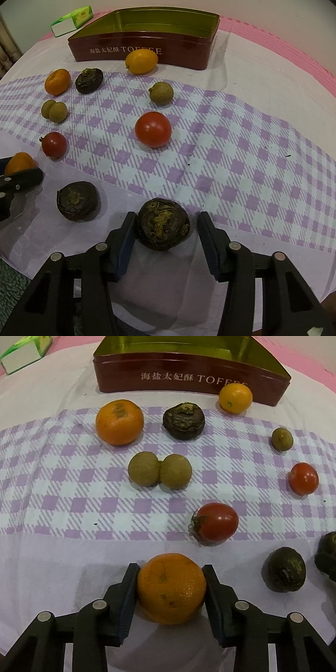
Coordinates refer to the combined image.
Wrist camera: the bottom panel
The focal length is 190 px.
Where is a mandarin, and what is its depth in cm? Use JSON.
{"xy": [171, 588], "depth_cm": 8.9}
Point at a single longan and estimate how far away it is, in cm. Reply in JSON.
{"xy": [282, 438], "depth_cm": 15.1}
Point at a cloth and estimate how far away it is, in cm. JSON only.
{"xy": [15, 558], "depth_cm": 11.7}
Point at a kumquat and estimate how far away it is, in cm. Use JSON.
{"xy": [235, 398], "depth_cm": 15.2}
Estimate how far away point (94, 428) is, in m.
0.16
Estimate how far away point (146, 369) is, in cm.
14.6
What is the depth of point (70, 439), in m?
0.15
